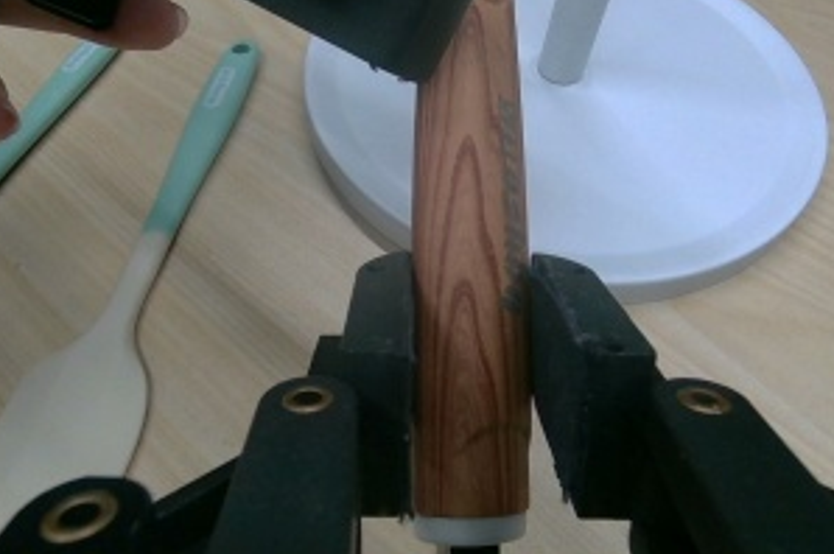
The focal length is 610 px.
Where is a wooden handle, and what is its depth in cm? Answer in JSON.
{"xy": [471, 180], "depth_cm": 8.7}
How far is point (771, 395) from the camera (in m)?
0.19
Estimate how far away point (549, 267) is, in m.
0.09
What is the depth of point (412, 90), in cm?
24.1
